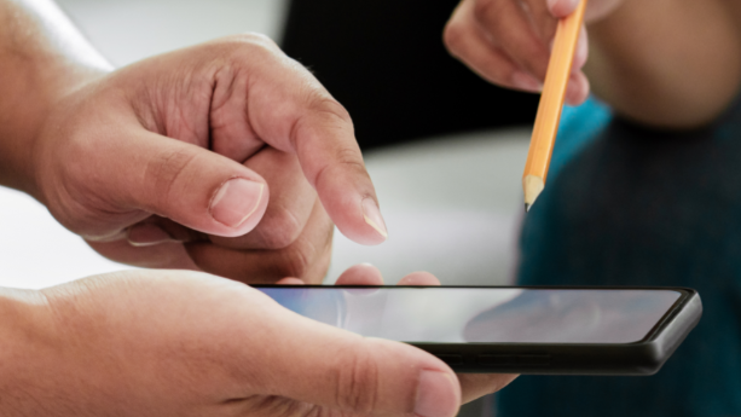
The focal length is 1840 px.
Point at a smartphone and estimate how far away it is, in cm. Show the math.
Pixel: (511, 325)
Opposite edges: (260, 290), (688, 334)
Size in pixels = sqrt((688 - 260)**2 + (334 - 290)**2) = 430 px
Actual size ~ 13.4 cm
Distance from the camera = focal length * actual size / size in pixels = 1840 * 13.4 / 430 = 57.3 cm
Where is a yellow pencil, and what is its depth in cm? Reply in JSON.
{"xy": [560, 71], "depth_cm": 66.8}
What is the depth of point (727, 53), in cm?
84.1
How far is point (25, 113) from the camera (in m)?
0.690
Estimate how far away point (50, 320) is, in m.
0.566
